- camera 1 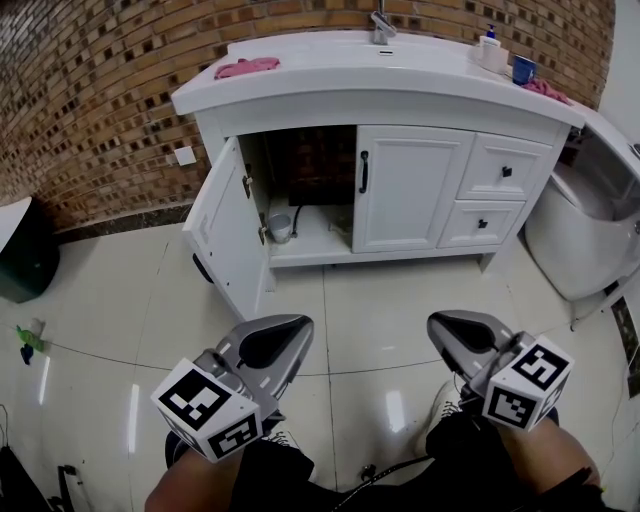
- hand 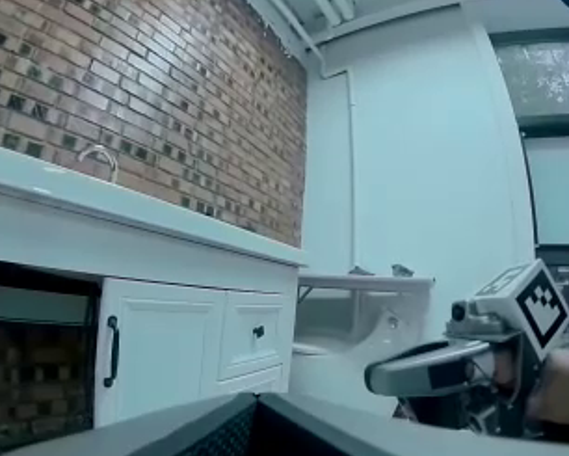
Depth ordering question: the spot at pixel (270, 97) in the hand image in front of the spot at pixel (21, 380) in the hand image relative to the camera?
no
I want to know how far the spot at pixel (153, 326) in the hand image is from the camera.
0.5m
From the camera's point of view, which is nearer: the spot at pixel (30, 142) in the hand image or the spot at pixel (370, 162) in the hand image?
the spot at pixel (30, 142) in the hand image
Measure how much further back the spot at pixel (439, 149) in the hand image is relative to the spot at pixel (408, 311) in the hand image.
0.6m
